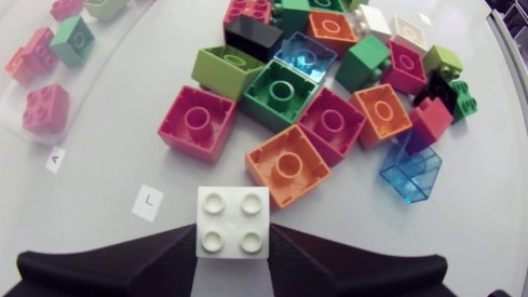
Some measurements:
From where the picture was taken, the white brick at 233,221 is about 10.3 cm away.
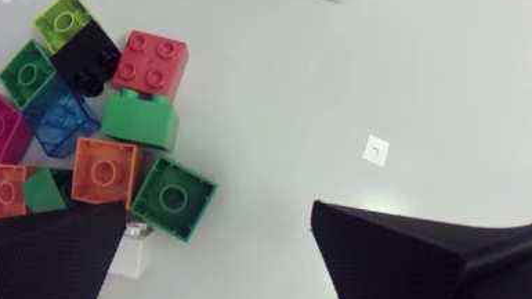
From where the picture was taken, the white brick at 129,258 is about 13.0 cm away.
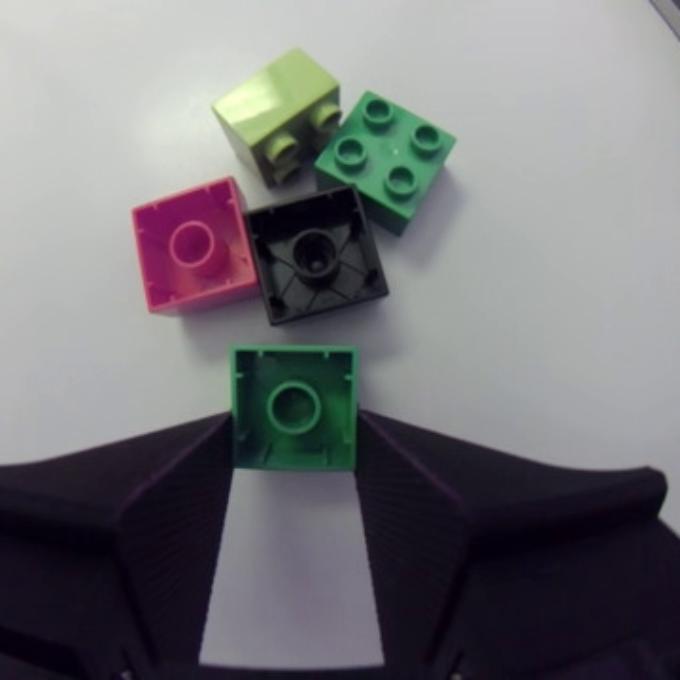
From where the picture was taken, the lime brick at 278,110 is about 10.6 cm away.
